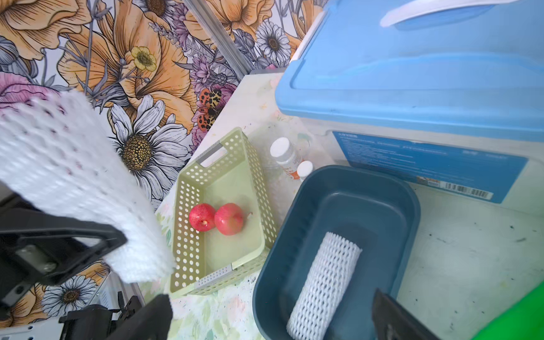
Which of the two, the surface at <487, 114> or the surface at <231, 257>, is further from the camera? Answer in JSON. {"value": "surface at <231, 257>"}
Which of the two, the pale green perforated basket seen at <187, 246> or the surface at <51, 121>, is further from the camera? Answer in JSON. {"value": "pale green perforated basket seen at <187, 246>"}
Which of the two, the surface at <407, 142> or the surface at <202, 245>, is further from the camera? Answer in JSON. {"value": "surface at <202, 245>"}
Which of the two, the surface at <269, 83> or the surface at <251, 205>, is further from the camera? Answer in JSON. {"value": "surface at <269, 83>"}
